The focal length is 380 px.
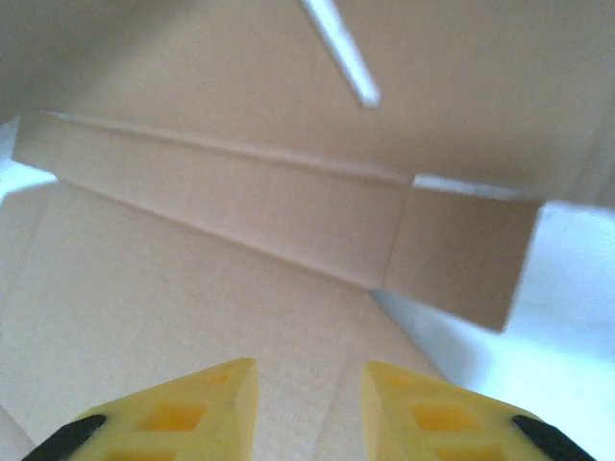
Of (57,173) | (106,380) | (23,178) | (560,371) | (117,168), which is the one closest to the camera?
(560,371)

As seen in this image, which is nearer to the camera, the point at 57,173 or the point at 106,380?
the point at 106,380

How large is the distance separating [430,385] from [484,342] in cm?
8.1

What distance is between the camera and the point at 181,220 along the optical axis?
0.224 metres

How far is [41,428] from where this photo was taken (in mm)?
239

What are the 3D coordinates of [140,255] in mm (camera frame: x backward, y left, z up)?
(-233, 103, -14)

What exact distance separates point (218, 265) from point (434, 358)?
0.118 m

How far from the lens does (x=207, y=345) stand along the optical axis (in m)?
0.198

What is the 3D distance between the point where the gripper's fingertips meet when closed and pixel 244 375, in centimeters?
2.0

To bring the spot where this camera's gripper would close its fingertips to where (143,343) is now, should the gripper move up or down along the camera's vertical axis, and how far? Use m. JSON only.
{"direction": "down", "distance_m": 0.027}

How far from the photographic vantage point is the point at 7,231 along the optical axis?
12.04 inches

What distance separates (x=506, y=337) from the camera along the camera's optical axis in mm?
140

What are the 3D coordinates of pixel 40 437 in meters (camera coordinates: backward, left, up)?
(-0.238, 0.169, -0.129)

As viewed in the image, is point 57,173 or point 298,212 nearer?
point 298,212

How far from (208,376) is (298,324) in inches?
3.96

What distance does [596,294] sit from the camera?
131mm

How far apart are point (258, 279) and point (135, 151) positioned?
0.137 m

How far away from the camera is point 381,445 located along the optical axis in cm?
7.0

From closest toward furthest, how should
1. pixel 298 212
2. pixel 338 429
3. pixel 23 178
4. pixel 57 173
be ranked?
pixel 338 429, pixel 298 212, pixel 57 173, pixel 23 178

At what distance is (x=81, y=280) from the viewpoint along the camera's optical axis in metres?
0.253

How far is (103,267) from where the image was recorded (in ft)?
0.807

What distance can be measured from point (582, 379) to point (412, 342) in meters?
0.058

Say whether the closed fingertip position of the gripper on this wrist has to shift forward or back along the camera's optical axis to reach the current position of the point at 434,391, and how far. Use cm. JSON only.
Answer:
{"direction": "back", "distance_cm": 2.1}

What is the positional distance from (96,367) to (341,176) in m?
0.188

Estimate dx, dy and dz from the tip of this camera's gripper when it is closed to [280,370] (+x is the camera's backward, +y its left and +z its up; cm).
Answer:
(-8.4, 1.3, -2.8)

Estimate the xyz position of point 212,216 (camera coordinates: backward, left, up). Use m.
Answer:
(-0.214, 0.054, 0.010)
